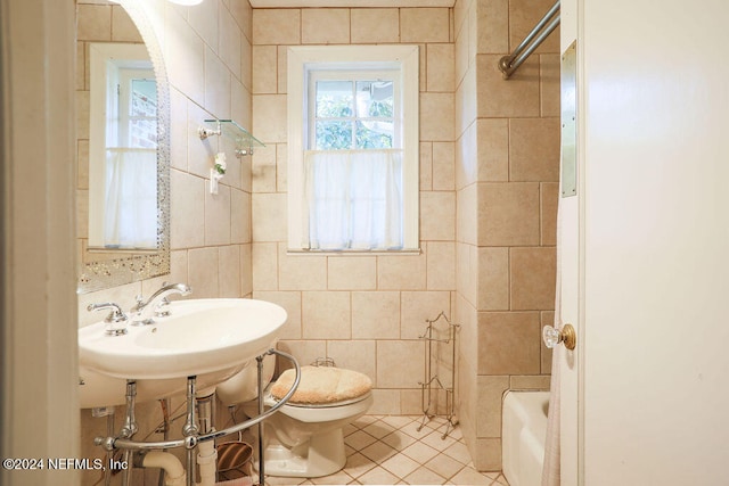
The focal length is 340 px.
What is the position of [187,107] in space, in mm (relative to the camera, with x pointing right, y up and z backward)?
(-709, 542, -1357)

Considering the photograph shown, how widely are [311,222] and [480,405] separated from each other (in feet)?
4.46

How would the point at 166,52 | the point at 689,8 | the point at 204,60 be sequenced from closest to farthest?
the point at 689,8 → the point at 166,52 → the point at 204,60

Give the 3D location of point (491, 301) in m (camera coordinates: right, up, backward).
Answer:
(0.61, -0.28, -1.62)

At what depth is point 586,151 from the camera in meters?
0.68

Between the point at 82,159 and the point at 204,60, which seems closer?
the point at 82,159

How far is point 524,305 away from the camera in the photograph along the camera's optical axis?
1618 millimetres

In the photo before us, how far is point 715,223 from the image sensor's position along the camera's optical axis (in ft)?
1.36

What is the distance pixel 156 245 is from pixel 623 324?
1317 millimetres

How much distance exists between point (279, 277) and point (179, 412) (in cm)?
95

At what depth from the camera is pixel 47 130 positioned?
30 centimetres

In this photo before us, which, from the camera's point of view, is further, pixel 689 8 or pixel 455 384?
pixel 455 384

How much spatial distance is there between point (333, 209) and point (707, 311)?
183 cm

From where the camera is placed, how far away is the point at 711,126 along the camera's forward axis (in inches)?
16.2

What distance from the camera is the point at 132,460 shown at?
3.19 feet

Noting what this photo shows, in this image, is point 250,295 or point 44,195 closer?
point 44,195

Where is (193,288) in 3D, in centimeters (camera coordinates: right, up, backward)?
(-71, -19, -141)

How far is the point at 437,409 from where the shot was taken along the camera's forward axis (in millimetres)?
2109

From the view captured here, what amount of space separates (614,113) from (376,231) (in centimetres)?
158

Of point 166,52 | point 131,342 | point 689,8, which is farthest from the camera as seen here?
point 166,52

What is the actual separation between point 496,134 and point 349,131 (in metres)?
0.96

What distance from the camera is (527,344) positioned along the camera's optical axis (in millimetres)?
1624

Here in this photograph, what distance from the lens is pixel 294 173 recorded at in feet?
6.96
